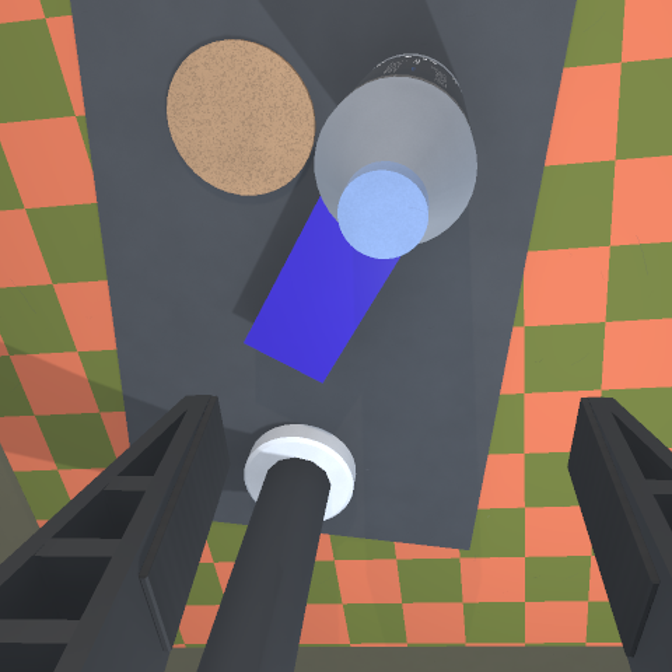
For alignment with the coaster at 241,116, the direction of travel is left.
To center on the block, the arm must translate left.
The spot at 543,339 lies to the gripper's right.
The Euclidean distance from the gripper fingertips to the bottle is 14.3 cm.
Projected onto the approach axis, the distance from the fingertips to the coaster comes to 32.1 cm.
